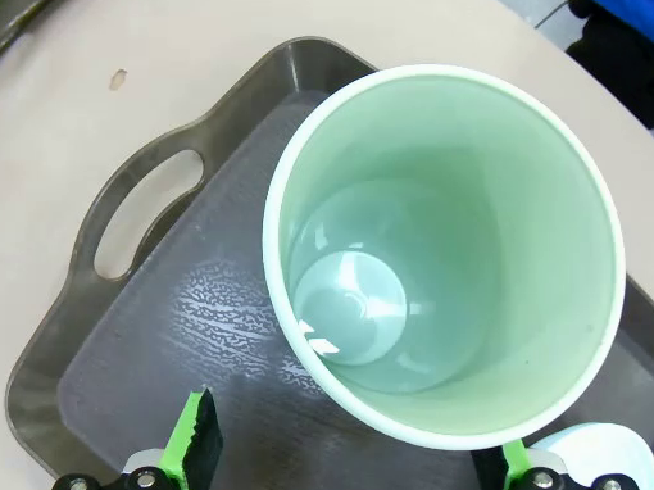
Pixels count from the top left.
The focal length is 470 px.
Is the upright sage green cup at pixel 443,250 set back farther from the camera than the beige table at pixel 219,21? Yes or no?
no

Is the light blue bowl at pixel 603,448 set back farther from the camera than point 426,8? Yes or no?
no

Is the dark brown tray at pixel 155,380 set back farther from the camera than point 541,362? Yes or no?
yes

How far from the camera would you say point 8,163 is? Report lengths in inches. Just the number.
10.0

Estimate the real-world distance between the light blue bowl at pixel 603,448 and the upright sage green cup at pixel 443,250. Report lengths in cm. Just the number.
14.4

